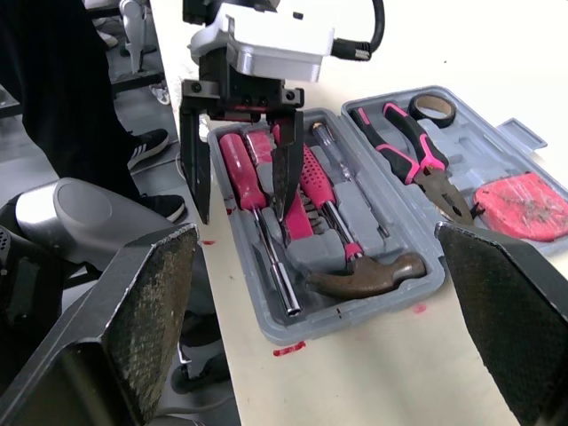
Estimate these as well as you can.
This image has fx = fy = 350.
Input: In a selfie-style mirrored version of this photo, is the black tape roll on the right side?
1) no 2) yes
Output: 1
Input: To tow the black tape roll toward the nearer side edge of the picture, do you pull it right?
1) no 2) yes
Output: 2
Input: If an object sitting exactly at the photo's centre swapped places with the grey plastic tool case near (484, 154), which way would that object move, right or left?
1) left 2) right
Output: 2
